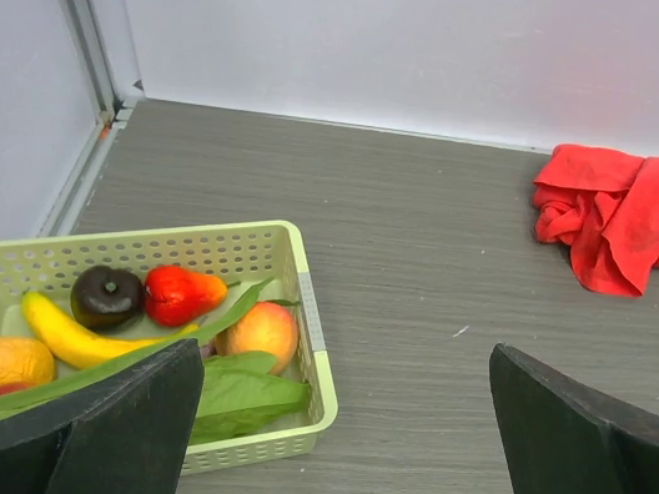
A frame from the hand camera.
the orange-pink fruit at <267, 328> approach depth from the gripper tips = 0.159m.
end effector lateral offset to the food at <106, 295> = 0.215m to the left.
the food at <106, 295> distance along gripper axis = 0.190m.
the orange-pink fruit at <267, 328> left/right of gripper = Left.
